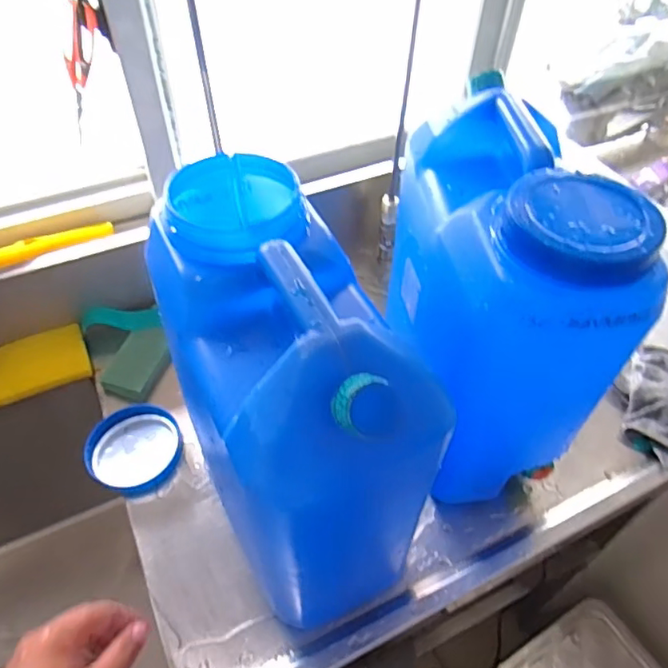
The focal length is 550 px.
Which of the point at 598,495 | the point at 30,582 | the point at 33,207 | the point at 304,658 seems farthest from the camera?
the point at 30,582

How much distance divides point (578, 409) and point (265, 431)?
34.8cm

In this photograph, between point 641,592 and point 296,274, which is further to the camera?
point 641,592

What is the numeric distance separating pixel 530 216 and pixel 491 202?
0.220ft

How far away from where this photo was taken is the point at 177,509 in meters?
0.716

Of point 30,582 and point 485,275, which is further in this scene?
point 30,582

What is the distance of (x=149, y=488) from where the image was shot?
2.390ft

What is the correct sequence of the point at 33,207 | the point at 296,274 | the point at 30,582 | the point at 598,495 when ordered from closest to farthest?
the point at 296,274, the point at 598,495, the point at 33,207, the point at 30,582

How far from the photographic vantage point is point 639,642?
3.427 feet

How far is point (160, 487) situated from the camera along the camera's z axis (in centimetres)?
73.3

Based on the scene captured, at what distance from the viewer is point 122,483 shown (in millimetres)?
724

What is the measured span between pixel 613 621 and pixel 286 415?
41.19 inches

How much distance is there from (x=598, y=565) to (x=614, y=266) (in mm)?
939

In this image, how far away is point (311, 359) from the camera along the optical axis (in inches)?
13.73

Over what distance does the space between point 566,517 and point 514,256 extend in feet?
1.426

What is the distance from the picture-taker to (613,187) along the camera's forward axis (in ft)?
1.499

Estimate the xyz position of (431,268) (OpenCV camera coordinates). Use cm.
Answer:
(9.6, -6.4, 54.5)

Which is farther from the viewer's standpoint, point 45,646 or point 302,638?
point 302,638

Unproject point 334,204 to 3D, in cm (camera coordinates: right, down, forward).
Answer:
(0.1, -23.3, 100.2)

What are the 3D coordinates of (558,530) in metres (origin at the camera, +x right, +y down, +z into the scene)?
(0.284, 0.248, 0.701)

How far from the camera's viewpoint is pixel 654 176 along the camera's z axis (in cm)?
208.7

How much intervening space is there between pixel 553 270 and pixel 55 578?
119.9 centimetres

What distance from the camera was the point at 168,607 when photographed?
0.635 m
